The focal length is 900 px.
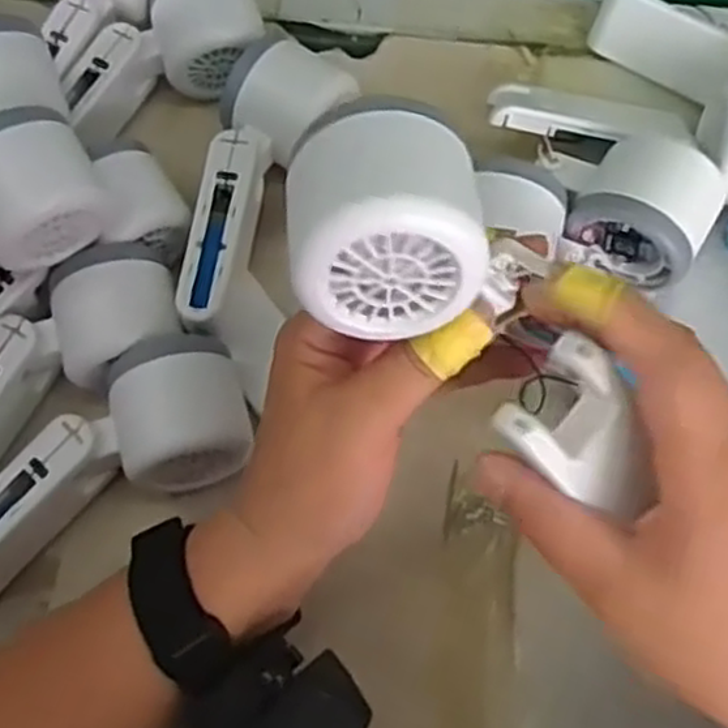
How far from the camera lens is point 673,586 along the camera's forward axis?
26.5 cm

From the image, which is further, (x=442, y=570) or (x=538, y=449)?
(x=442, y=570)

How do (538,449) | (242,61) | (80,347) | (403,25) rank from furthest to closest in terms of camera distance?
(403,25)
(242,61)
(80,347)
(538,449)

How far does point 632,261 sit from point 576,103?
90 mm

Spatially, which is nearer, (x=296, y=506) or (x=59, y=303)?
(x=296, y=506)

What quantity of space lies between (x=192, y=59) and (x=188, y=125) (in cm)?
4.5

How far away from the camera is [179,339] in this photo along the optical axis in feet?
1.324

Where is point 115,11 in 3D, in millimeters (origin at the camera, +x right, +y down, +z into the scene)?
(-135, -192, 466)

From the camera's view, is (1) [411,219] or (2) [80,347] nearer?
(1) [411,219]

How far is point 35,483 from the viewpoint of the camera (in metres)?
0.376

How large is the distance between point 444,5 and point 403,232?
31.7 centimetres

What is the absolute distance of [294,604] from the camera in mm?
346

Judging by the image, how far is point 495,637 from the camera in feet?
1.329

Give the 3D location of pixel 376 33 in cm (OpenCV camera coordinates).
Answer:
(0.7, -19.0, 50.8)

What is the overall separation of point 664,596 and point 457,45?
34.3 cm

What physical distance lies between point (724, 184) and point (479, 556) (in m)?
0.205

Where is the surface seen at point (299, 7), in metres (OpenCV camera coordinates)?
(-0.038, -0.209, 0.512)

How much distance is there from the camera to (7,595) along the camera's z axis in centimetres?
40.3

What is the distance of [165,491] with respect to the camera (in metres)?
0.412

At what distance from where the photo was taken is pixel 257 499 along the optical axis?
315 mm

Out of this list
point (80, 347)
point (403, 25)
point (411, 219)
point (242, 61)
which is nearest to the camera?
point (411, 219)

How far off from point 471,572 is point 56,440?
0.192m

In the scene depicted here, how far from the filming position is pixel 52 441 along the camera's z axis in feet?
1.261
